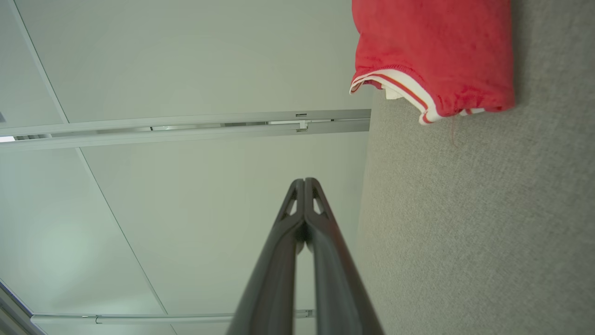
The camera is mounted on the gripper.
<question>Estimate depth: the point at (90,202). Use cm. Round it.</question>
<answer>About 62 cm</answer>
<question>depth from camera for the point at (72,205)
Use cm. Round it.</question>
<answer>About 62 cm</answer>
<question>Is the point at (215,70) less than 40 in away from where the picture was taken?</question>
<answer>Yep</answer>
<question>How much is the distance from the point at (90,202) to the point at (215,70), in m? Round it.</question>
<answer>About 0.52 m</answer>
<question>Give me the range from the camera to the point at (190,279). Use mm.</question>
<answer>About 756 mm</answer>
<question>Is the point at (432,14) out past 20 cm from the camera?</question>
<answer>Nope</answer>
